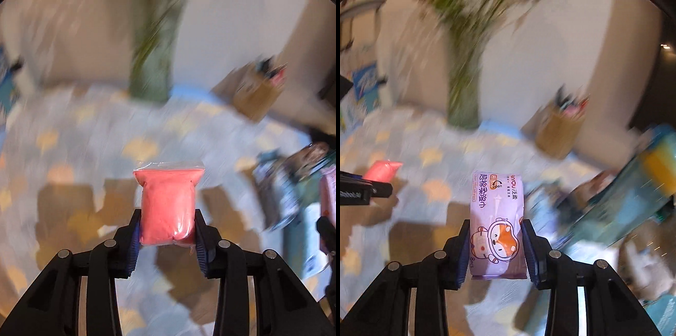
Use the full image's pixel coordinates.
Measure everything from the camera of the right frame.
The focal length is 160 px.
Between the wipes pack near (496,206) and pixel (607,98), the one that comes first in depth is the wipes pack near (496,206).
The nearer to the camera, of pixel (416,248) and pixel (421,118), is pixel (416,248).
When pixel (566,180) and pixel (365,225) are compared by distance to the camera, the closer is pixel (365,225).
